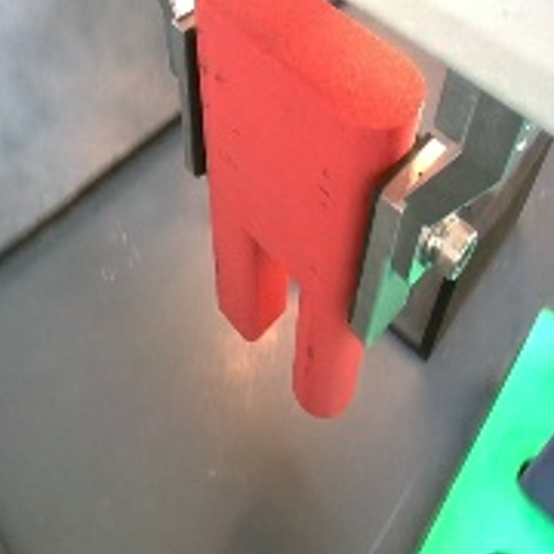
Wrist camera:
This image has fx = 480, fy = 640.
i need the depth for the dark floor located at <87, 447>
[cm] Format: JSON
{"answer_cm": 24.1}
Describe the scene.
A red two-pronged object is held between two metallic gripper jaws above a smooth grey surface. A bright green piece with a dark part on it shows at the lower right. A pale edge crosses the top right corner.
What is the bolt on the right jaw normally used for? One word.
Fastening
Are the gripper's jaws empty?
No, something is held between them.
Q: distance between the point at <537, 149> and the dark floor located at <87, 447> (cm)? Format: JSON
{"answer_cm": 27.4}
